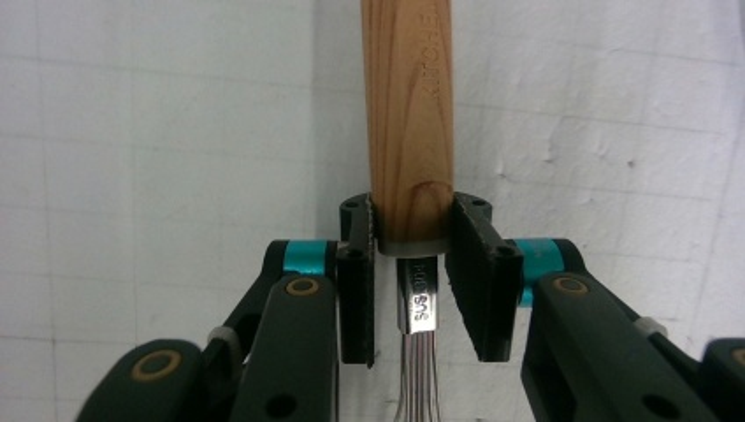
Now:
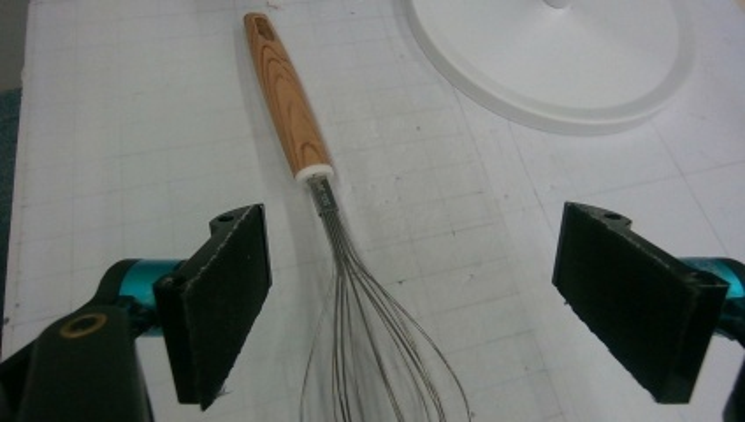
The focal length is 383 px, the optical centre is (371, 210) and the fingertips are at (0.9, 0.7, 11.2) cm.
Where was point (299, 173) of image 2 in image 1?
[392, 247]
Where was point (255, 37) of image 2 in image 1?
out of view
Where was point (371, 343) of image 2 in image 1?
out of view
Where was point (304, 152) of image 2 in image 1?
[415, 202]
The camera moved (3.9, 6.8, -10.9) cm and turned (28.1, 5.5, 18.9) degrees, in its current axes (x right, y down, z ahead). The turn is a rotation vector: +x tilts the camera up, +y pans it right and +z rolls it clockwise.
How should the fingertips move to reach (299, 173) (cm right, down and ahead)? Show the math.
Match in image 1: (392, 247)
Lens distortion: small
With the camera's turn undone = (392, 247) rotated by (-28.1, -5.5, -18.9) degrees = (404, 455)
Disparity in y = 455 - 173 = 282 px
Pixels from centre = 455 - 210 = 245 px
Depth = (focal length * move down - pixels from centre * move ahead) / disparity = (383 * 6.8 - 245 * (-10.9)) / 282 = (2604.4 - (-2670.5)) / 282 = 5274.9 / 282 = 18.7 cm
Right of the camera = (x - centre x) * depth / focal length = (299 - 371) * 18.7 / 383 = -3.5 cm
Down from the camera = (y - centre y) * depth / focal length = (173 - 210) * 18.7 / 383 = -1.8 cm
From the fingertips = (right, down, depth) - fingertips = (-3.5, -1.8, 18.7) - (0.9, 0.7, 11.2) = (-4.4, -2.5, 7.5) cm
Between the fingers? no
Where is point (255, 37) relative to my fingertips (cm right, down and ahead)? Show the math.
Match in image 1: out of view, so can't triangulate
Estimated depth ≈ 22.2 cm
Right of the camera = (x - centre x) * depth / focal length = (255 - 371) * 22.2 / 383 = -6.7 cm
Down from the camera = (y - centre y) * depth / focal length = (37 - 210) * 22.2 / 383 = -10.0 cm
From the fingertips = (right, down, depth) - fingertips = (-6.7, -10.0, 22.2) - (0.9, 0.7, 11.2) = (-7.6, -10.7, 11.0) cm
Between the fingers? no
